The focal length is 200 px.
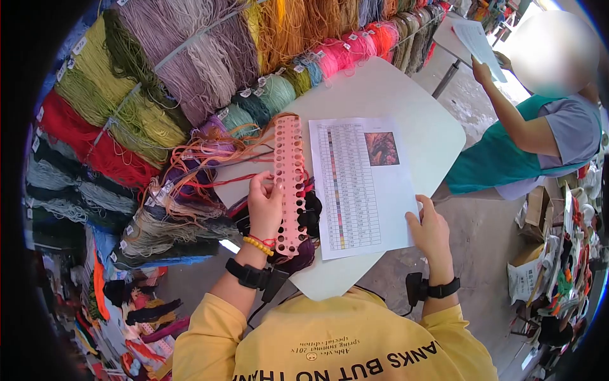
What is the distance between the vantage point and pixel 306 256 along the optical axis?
1.068ft

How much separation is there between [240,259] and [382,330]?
0.235m

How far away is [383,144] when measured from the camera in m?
0.414

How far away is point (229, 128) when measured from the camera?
1.139ft

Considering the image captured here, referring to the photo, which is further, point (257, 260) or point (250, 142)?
point (250, 142)

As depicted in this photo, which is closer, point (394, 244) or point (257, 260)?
point (257, 260)

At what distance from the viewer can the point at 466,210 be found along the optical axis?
147.5 cm

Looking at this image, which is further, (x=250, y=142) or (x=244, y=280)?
(x=250, y=142)

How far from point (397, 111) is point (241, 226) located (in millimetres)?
447

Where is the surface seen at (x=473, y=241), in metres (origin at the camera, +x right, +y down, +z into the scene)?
(1.501, 0.454, 1.442)

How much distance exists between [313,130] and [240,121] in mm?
158

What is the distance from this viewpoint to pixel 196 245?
0.635 m

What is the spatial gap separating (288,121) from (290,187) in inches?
6.24

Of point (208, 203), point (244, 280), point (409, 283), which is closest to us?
point (244, 280)

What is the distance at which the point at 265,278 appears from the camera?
30.5 centimetres

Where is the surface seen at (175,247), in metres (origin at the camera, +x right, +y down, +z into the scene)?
(-0.472, 0.171, 0.492)

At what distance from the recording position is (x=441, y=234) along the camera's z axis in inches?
11.67

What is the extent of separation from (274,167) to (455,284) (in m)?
0.427

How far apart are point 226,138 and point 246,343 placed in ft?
1.181

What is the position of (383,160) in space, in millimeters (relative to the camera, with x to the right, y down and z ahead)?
(136, -76, 405)

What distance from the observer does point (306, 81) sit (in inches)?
15.97

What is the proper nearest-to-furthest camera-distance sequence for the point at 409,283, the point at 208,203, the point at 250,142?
the point at 409,283
the point at 250,142
the point at 208,203

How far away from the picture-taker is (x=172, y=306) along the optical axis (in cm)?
79.3
